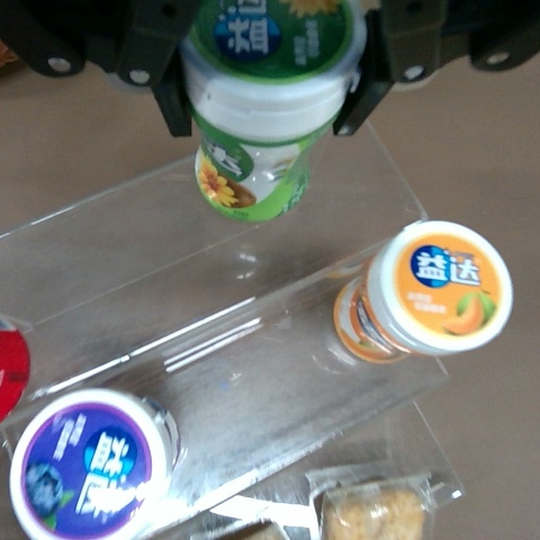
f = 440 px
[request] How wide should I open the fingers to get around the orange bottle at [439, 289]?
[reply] 5.4 cm
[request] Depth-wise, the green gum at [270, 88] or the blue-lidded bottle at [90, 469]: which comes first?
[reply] the green gum
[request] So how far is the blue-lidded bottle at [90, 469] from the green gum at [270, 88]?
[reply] 13.5 cm
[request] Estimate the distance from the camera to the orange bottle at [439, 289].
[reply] 17.2 cm
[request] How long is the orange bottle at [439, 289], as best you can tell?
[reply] 9.0 cm
